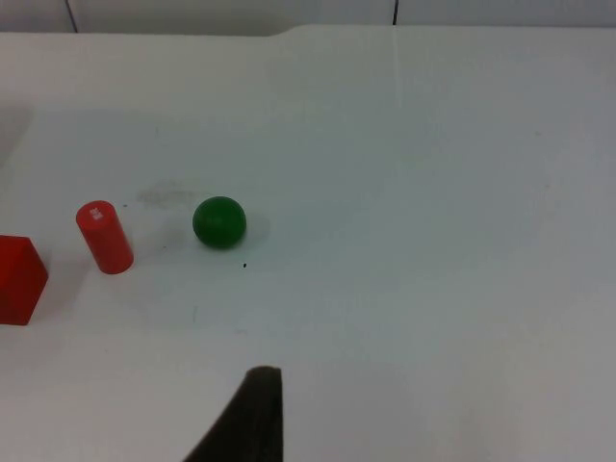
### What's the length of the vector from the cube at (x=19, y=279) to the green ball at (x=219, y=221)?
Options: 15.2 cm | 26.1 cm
15.2 cm

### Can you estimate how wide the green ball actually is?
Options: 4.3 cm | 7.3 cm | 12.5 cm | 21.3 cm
4.3 cm

